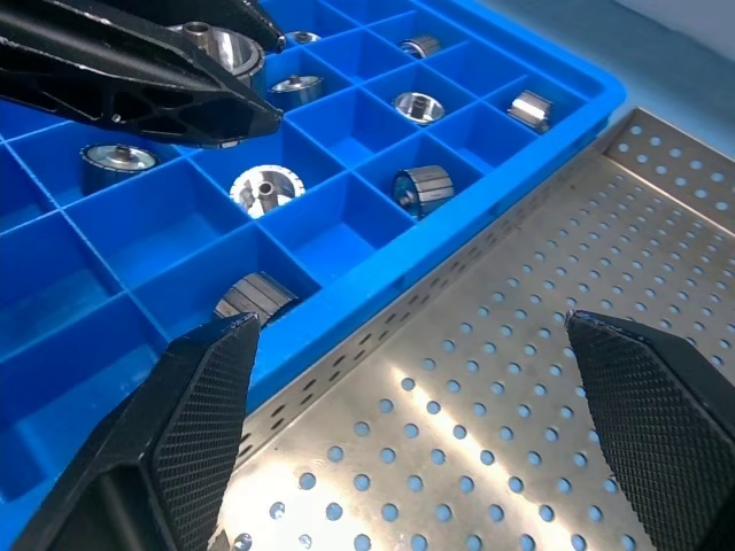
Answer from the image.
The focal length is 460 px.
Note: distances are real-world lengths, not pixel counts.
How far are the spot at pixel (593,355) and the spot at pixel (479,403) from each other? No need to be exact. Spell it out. thirteen centimetres
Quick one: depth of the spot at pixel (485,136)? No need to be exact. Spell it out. twenty-nine centimetres
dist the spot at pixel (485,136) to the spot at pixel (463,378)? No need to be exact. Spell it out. sixteen centimetres
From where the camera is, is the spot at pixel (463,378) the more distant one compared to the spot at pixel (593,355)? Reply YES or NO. YES
